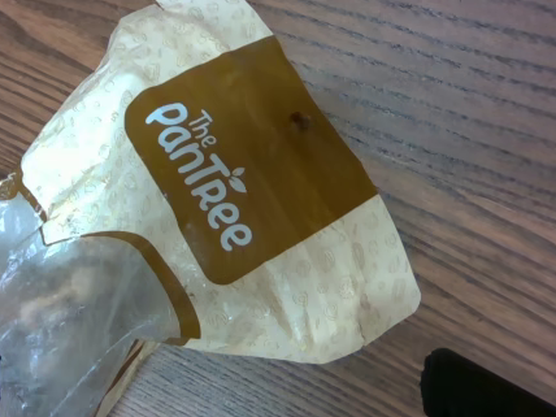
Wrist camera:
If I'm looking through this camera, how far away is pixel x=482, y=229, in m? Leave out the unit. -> 0.172
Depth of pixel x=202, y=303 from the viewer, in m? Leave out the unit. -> 0.124
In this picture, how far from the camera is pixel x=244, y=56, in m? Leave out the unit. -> 0.148
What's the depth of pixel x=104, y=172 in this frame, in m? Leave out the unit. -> 0.139
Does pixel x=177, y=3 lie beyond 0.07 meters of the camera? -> Yes.
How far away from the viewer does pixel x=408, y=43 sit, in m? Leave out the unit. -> 0.165
